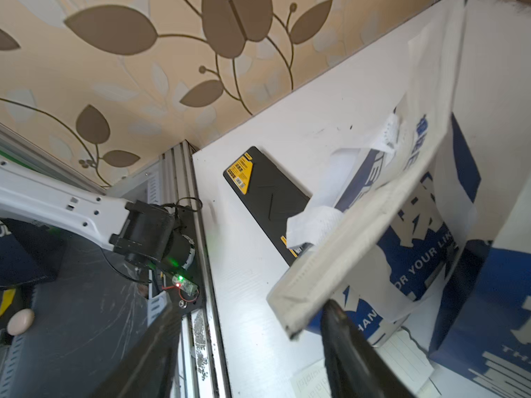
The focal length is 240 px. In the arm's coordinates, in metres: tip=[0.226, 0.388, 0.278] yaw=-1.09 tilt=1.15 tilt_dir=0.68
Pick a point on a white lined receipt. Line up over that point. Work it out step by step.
White lined receipt: at (400, 353)
Spot straight below the gripper: (334, 357)
Gap right in the picture ~ 0.072 m
Gap up in the picture ~ 0.002 m
Picture right, in the arm's axes = (cos(yaw), sin(yaw)) = (cos(-1.09), sin(-1.09)) = (0.462, -0.887)
Picture up, in the arm's axes = (-sin(yaw), cos(yaw)) = (0.887, 0.462)
Move = gap right * picture right + gap up * picture up = 0.072 * (0.462, -0.887) + 0.002 * (0.887, 0.462) = (0.035, -0.063) m
Goal = tip + move = (0.226, 0.388) + (0.035, -0.063) = (0.261, 0.325) m
Length of the move = sqrt(0.035**2 + (-0.063)**2) = 0.072 m
Lined up to begin with (within 0.02 m)? 0.072 >= 0.02, so no
